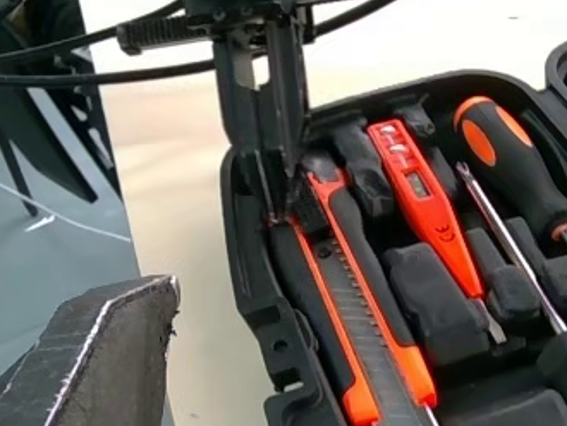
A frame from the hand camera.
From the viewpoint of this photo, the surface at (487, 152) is 27.7 centimeters away.
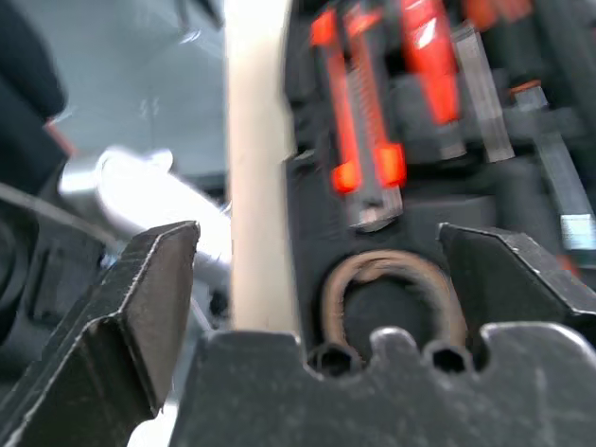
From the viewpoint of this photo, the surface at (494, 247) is 7.8 centimeters away.
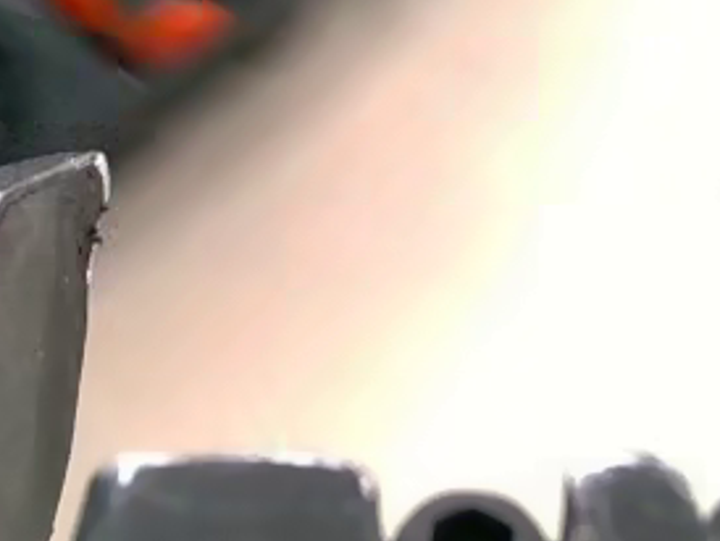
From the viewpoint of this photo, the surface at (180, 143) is 23.3 centimeters away.
